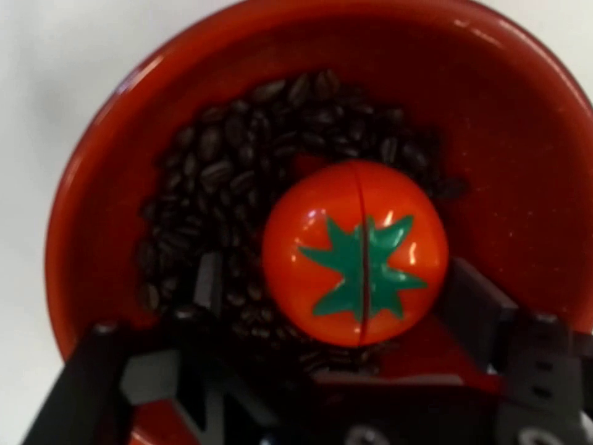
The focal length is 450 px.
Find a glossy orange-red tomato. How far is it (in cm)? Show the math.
Location: (355, 243)
Edge pixels: (276, 300), (433, 208)
Size in pixels = sqrt((433 - 276)^2 + (300 - 208)^2) = 182 px
True size ≈ 5.4 cm
Depth = focal length * true size / size in pixels = 450 * 5.4 / 182 = 13.4 cm
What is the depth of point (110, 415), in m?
0.086
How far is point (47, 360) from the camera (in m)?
0.198
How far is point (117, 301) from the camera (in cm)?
14.9
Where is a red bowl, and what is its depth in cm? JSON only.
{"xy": [440, 57], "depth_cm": 12.3}
